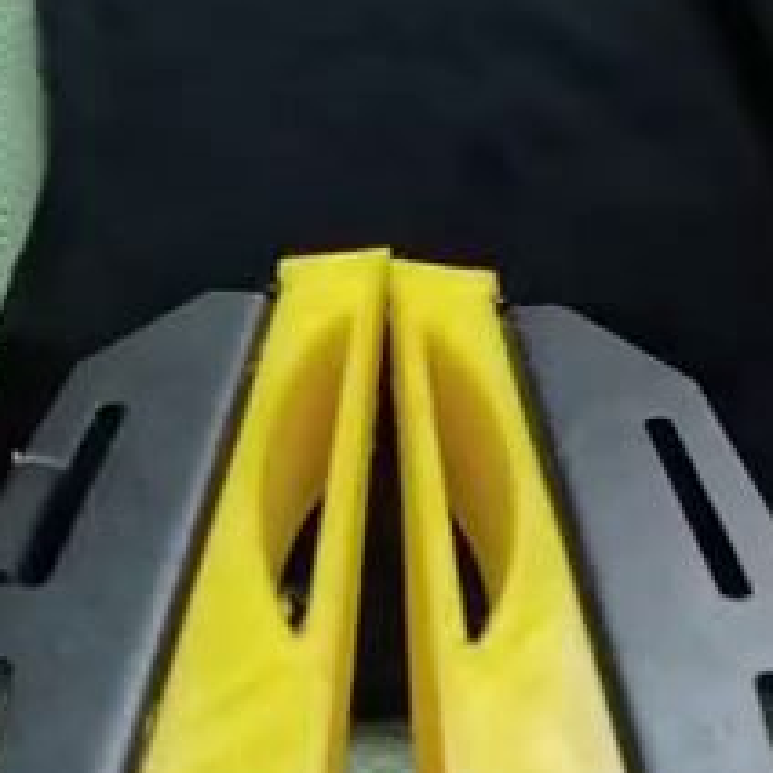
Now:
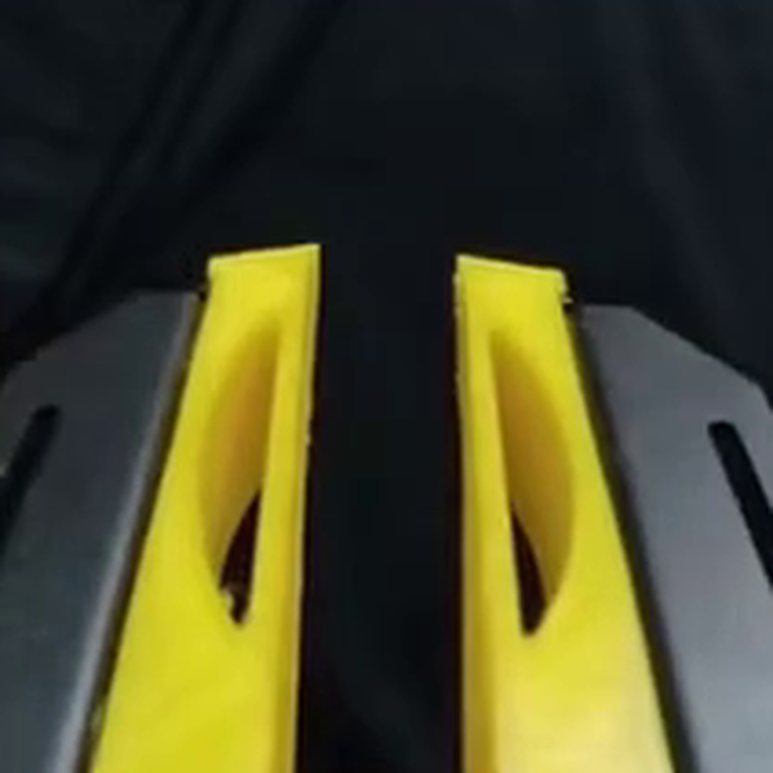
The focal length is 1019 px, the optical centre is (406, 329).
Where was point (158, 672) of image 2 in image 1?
moved
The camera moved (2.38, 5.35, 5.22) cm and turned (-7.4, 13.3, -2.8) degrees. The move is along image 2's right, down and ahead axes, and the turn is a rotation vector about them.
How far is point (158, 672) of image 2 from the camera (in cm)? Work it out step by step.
Match in image 1: it moved, so can't triangulate
Depth by eye ≈ 7.6 cm
